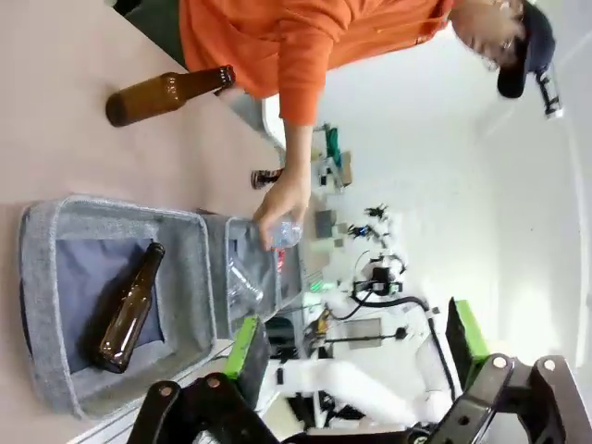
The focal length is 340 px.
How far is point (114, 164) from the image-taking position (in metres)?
0.421

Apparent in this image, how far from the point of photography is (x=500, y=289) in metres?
3.132

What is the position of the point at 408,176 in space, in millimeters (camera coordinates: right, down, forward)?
(1254, -569, 3585)

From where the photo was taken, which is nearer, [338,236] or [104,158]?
[104,158]

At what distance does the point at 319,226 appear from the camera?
8.045 feet

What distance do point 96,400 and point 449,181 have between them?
375.5cm

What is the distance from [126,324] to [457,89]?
3217mm

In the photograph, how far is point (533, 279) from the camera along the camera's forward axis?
2.450 meters

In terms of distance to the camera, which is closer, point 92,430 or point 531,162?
point 92,430

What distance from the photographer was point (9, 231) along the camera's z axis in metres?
0.248

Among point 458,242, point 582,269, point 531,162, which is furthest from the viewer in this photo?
point 458,242

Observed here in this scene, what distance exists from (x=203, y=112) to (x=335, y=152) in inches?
64.88

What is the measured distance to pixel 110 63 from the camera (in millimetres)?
403

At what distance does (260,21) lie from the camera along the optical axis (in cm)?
56.9

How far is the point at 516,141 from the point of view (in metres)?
2.500

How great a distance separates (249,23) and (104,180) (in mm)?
417

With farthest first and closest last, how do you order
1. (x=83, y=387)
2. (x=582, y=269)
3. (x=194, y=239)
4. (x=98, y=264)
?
(x=582, y=269)
(x=194, y=239)
(x=98, y=264)
(x=83, y=387)

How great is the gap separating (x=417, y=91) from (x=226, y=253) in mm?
2918

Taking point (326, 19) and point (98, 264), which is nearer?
point (98, 264)

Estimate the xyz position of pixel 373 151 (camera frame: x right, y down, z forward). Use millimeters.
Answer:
(881, -868, 3708)

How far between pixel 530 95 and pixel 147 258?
2.895 m

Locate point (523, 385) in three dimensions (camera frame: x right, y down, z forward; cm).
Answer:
(6.8, 4.8, 7.6)

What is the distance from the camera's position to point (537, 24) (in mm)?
469
